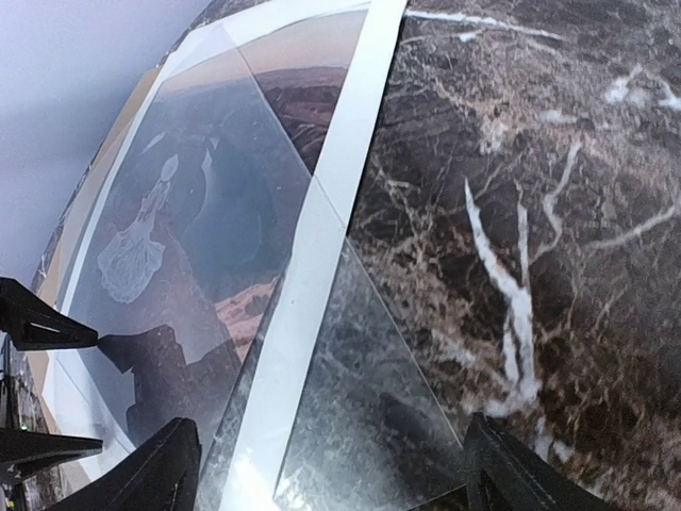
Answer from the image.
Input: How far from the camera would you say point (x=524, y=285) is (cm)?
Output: 10.4 cm
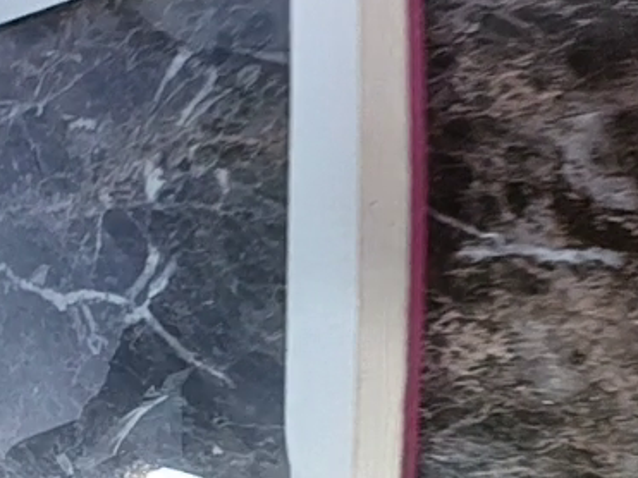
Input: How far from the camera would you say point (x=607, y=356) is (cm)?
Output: 14.9 cm
